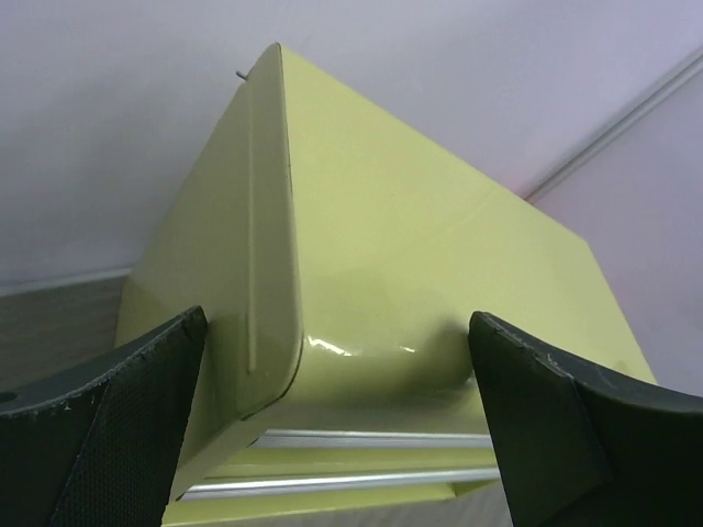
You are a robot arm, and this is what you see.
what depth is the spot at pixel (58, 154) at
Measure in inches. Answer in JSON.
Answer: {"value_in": 8.6}
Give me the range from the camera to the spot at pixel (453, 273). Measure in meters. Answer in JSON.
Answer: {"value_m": 0.158}
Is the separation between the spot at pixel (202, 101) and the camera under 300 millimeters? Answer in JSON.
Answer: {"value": true}
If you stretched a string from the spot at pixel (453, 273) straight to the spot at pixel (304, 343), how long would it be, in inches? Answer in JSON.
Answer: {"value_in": 3.0}
